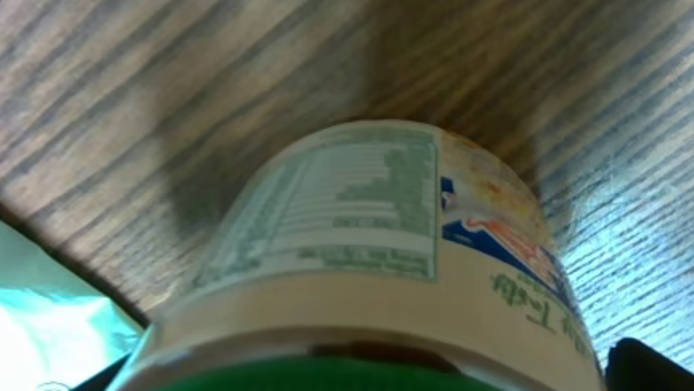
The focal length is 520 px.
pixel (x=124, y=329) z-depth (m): 0.129
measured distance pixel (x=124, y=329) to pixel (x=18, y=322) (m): 0.021
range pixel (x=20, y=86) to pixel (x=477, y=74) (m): 0.089
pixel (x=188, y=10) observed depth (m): 0.096
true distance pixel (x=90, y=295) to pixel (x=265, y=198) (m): 0.066
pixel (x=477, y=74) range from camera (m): 0.093
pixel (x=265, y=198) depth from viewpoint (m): 0.083
